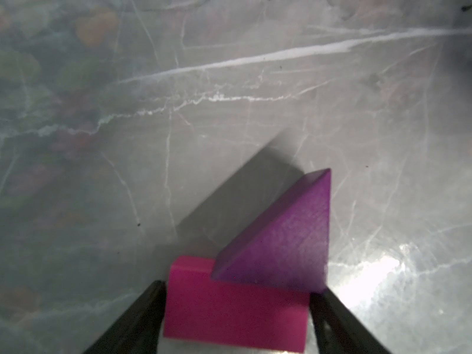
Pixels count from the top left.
Operator: Say the move that gets the fingers lined up with the purple triangular wedge at 280,244.
[A] right: 0.6 inches, down: 1.2 inches [B] right: 0.6 inches, up: 1.2 inches
Robot: [B]
Operator: State the distance between the gripper fingertips and the magenta rectangular brick at 233,315. [inches]
Robot: 0.6 inches
Operator: Distance of the purple triangular wedge at 280,244 from the lens?
[A] 3.1 inches [B] 0.7 inches [C] 1.4 inches [D] 6.7 inches
Robot: [A]
